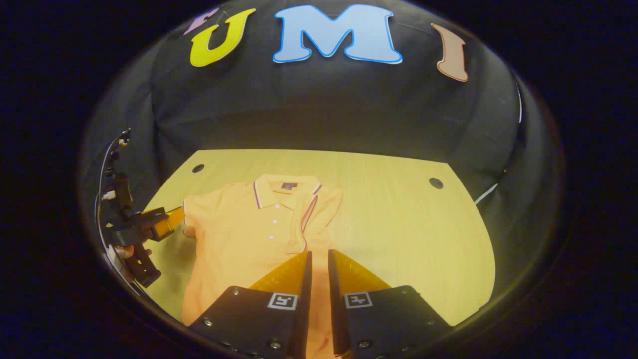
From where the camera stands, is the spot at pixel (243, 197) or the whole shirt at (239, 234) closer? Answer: whole shirt at (239, 234)
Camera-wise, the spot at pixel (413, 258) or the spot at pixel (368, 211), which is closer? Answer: spot at pixel (413, 258)
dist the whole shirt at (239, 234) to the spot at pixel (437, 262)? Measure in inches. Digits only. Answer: 17.8
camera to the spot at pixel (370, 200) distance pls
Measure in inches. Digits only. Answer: 15.9
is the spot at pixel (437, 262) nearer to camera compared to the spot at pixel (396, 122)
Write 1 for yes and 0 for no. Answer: 1
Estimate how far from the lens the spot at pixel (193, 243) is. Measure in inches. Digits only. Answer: 10.8
